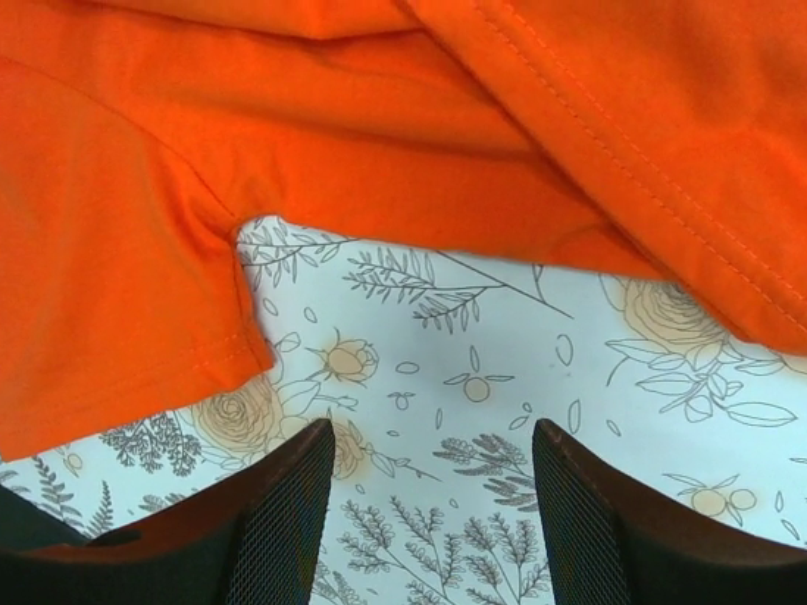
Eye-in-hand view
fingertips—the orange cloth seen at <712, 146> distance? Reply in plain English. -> Measured from the fingertips, the orange cloth seen at <712, 146> is 0.10 m away.
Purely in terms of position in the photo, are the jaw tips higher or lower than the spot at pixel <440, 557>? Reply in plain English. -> In the photo, the jaw tips appear higher than the spot at pixel <440, 557>.
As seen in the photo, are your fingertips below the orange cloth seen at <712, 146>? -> Yes.
